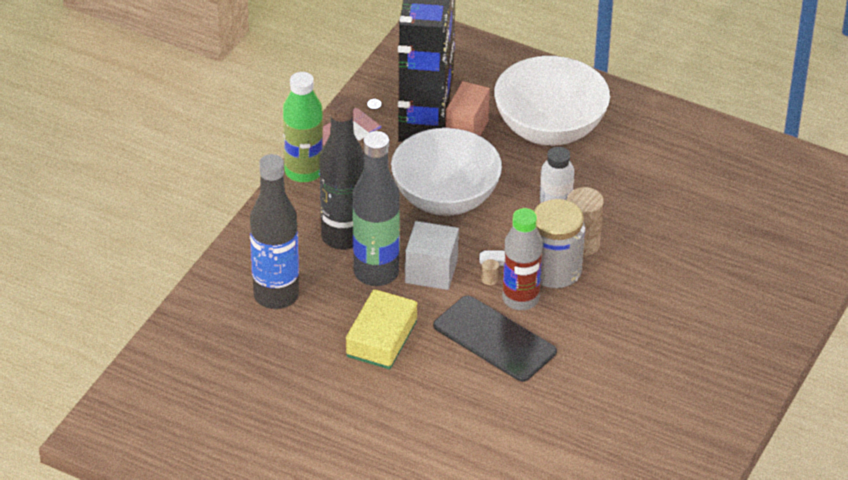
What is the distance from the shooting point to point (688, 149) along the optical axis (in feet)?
12.177

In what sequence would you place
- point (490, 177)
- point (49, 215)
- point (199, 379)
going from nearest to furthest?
point (199, 379) < point (490, 177) < point (49, 215)

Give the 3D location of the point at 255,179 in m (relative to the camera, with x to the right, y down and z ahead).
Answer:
(-0.310, -0.111, 4.947)

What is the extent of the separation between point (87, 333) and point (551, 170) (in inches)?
53.26

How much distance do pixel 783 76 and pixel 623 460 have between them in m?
2.013

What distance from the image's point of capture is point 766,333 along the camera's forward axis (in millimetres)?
3460

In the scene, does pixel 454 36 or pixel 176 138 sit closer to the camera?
pixel 454 36

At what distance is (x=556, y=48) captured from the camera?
17.146 ft

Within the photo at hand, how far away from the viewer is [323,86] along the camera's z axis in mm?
5137

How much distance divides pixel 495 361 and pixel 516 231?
0.548 feet

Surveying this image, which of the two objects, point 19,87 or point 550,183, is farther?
point 19,87

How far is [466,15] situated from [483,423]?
206.5 cm

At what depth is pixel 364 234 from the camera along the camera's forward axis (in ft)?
11.327

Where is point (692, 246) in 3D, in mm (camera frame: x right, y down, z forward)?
(357, 9, 3574)

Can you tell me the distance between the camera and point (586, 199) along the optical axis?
351.8 centimetres

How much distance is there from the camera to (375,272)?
3.495m

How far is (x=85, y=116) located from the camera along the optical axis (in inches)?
199.47

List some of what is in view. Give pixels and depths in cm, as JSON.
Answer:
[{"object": "bottle", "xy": [302, 130], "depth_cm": 358.9}]
